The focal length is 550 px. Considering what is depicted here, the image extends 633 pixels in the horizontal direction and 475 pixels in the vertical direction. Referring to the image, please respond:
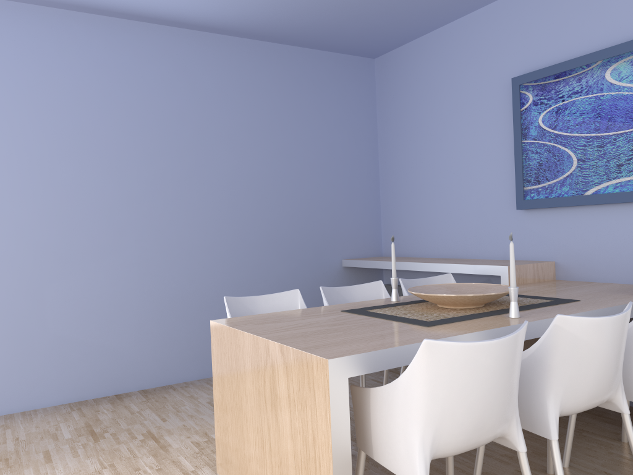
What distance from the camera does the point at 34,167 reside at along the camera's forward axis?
3655 millimetres

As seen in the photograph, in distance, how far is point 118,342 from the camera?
3.92 m

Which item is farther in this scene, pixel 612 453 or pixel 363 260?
pixel 363 260

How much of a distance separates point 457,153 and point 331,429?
123 inches

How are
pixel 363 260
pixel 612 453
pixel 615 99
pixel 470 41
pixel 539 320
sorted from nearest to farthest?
pixel 539 320
pixel 612 453
pixel 615 99
pixel 470 41
pixel 363 260

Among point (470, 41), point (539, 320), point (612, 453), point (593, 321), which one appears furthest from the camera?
point (470, 41)

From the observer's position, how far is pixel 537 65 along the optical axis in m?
3.66

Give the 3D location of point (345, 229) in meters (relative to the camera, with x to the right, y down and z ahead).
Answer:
(0.26, -0.08, 4.95)

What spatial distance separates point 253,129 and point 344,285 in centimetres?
159

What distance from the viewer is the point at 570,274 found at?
3517mm

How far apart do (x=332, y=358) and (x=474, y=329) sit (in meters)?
0.64

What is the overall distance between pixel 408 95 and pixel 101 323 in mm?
3088

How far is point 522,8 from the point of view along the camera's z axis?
3740 mm

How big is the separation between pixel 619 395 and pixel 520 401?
0.42 m

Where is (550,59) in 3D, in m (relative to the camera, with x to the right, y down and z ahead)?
(1.52, -1.16, 3.57)

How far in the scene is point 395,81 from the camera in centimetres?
490

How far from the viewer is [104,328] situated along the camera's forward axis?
153 inches

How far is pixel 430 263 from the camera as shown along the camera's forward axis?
395 cm

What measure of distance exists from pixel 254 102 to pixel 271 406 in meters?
3.06

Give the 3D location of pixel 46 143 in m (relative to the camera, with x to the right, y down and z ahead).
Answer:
(-1.82, -0.63, 3.70)

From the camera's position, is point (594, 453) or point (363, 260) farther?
point (363, 260)

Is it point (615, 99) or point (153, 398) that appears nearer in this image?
point (615, 99)

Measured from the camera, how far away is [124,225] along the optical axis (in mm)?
3952
